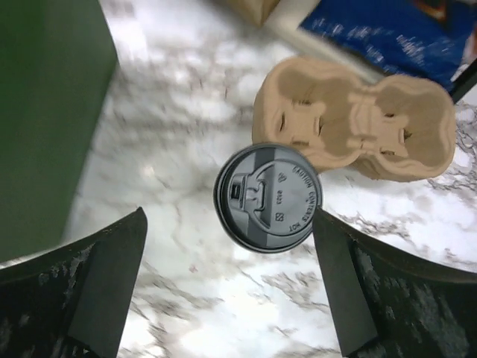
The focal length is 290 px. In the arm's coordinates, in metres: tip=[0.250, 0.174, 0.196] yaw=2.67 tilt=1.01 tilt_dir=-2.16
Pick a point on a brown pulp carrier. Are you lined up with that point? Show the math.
Brown pulp carrier: pixel (391, 127)
Going straight down, the gripper lands at: (203, 219)
Gap right in the image ≈ 0.215 m
Gap up in the image ≈ 0.105 m
Image right, in the arm's axes = (cos(yaw), sin(yaw)) = (cos(2.67), sin(2.67)) = (-0.891, 0.454)
Image up, in the arm's axes = (-sin(yaw), cos(yaw)) = (-0.454, -0.891)
Move = gap right · image right + gap up · image up = 0.215 · (-0.891, 0.454) + 0.105 · (-0.454, -0.891) = (-0.239, 0.004) m
Target = tip + move = (0.250, 0.174) + (-0.239, 0.004) = (0.011, 0.178) m
Distance to move = √((-0.239)² + 0.004²) = 0.239 m
Lined up (within 0.02 m)? 0.239 ≥ 0.02, so no
